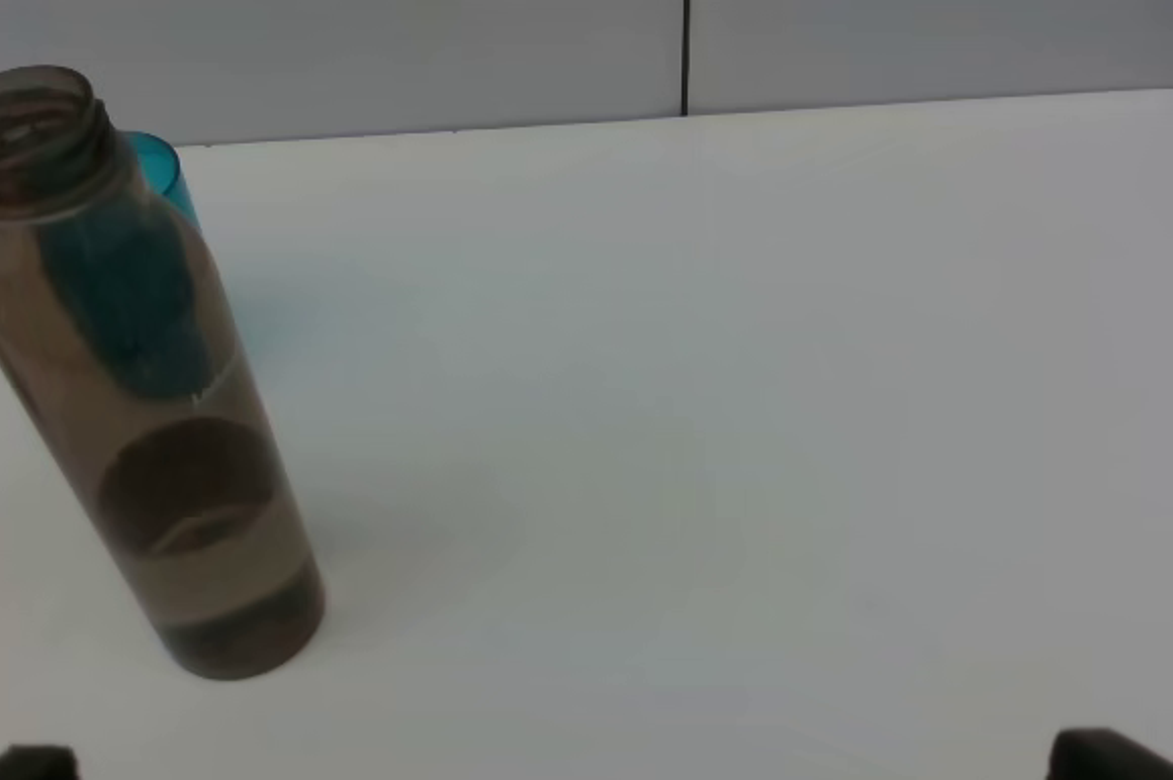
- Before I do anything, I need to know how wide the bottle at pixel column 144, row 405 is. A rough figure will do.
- 58 mm
